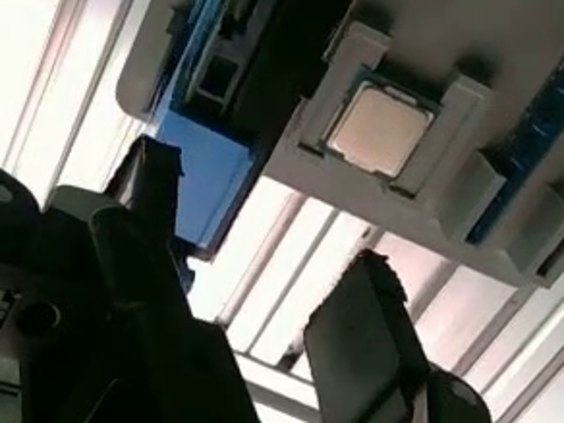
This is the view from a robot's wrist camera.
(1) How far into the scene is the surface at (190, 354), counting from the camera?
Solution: ~3.4 inches
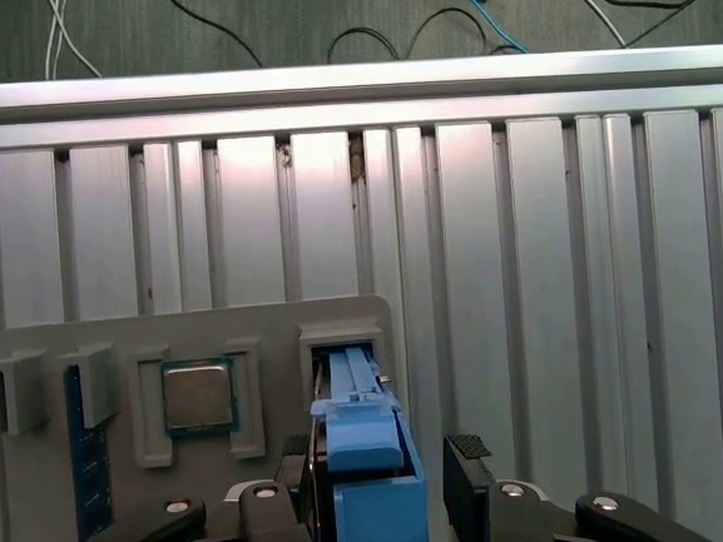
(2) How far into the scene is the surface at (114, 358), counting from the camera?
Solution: ~10.0 inches
